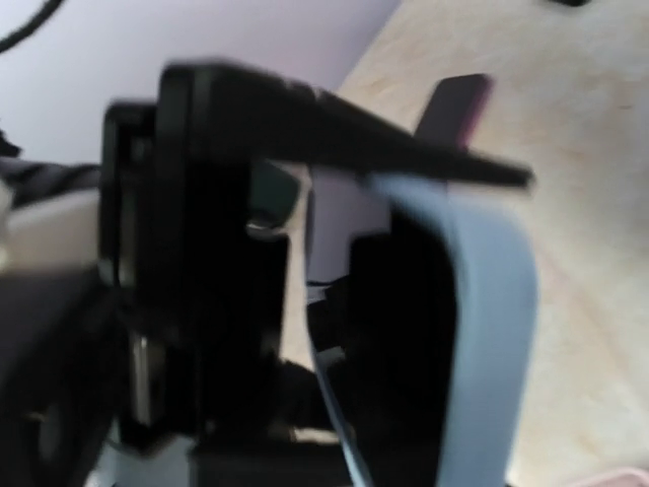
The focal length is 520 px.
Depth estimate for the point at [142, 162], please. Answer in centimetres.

I'd say 12.0cm.

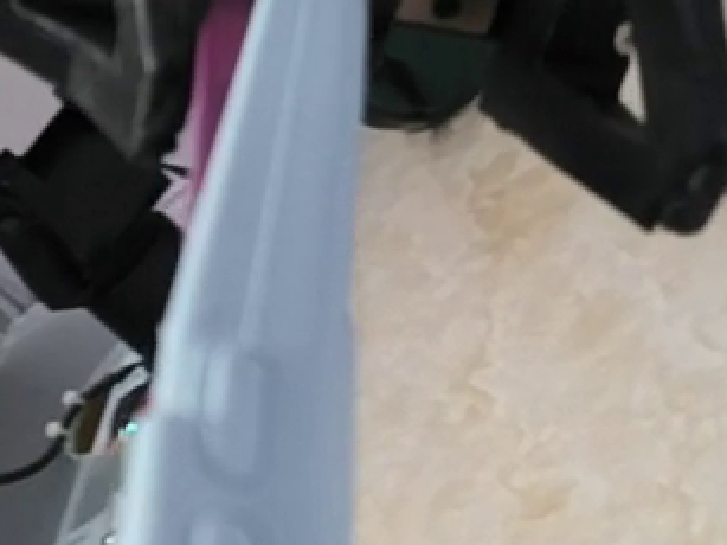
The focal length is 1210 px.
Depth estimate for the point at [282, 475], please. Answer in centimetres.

I'd say 6.5cm.

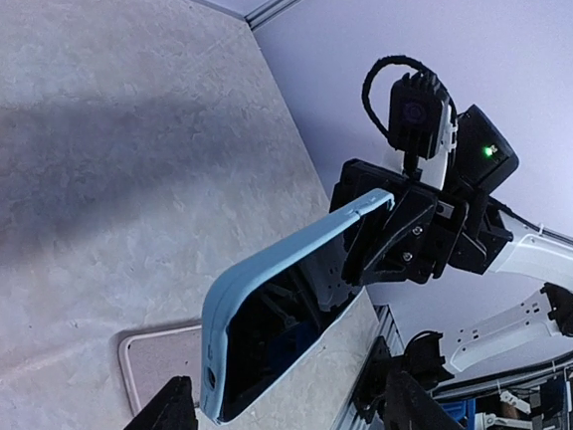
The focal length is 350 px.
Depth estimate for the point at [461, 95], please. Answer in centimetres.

I'd say 60.7cm.

